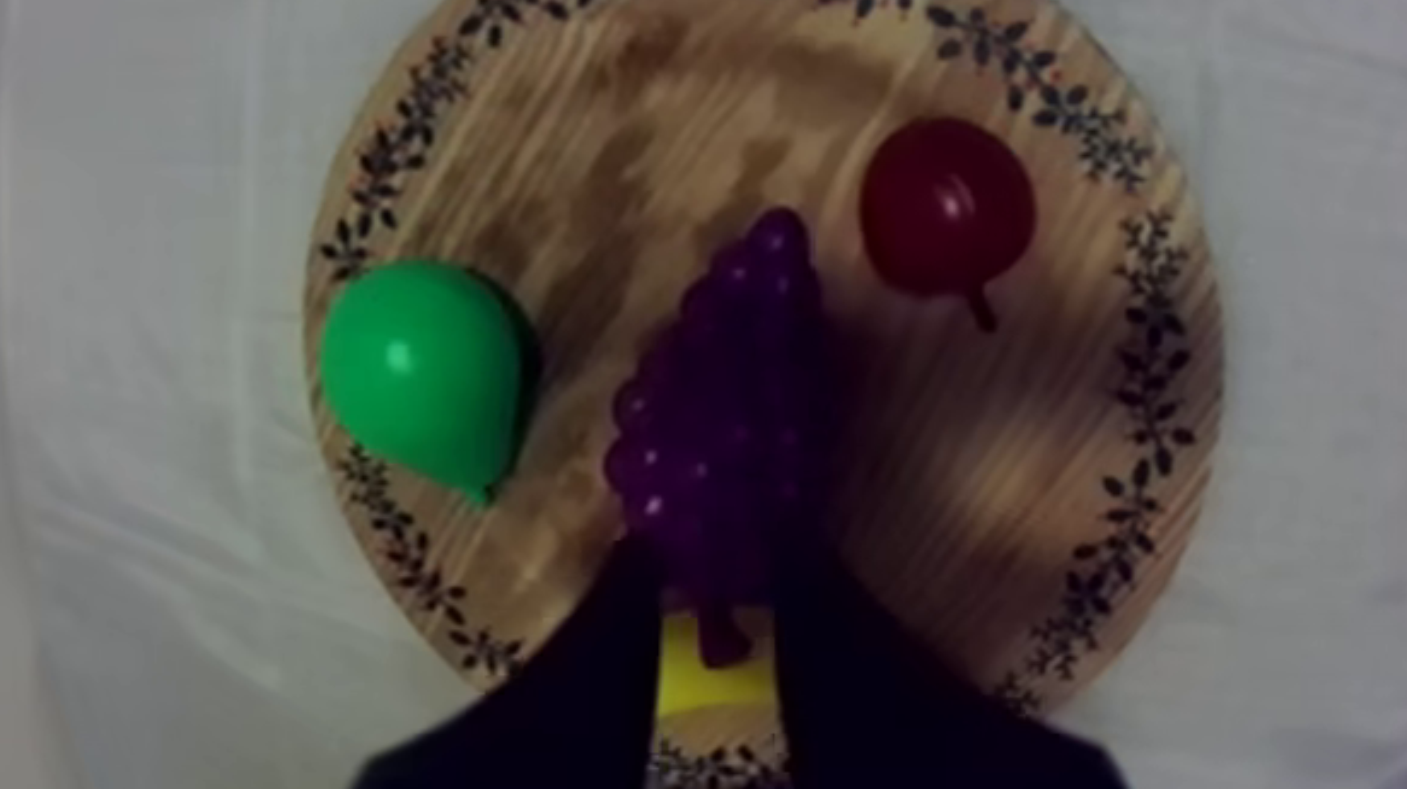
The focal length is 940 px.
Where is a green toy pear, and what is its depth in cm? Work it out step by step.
Location: (423, 372)
Edges: (384, 459), (477, 273)
Size in pixels = sqrt((477 - 384)^2 + (459 - 273)^2) = 208 px
Real size ≈ 6.7 cm
Depth = focal length * real size / size in pixels = 940 * 6.7 / 208 = 30.3 cm
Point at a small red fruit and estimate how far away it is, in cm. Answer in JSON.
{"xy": [947, 206], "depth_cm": 23.6}
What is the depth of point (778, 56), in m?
0.283
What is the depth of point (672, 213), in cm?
30.6
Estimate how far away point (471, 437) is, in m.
0.295
